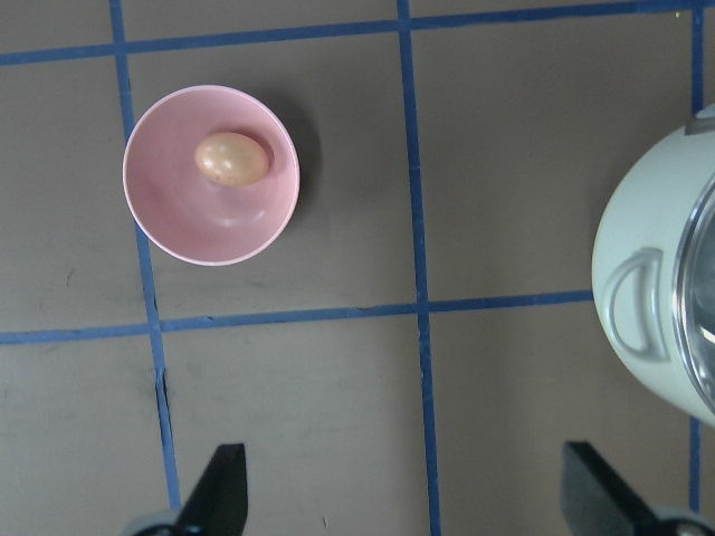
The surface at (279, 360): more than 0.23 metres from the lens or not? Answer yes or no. Yes.
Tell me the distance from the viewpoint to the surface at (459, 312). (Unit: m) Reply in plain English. The surface at (459, 312) appears at a camera distance of 0.46 metres.
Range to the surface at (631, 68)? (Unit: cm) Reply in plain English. Measured from the camera, the surface at (631, 68) is 43 centimetres away.
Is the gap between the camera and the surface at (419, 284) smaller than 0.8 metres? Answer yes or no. Yes.
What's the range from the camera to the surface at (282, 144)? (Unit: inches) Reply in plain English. Seen from the camera, the surface at (282, 144) lies at a depth of 16 inches.
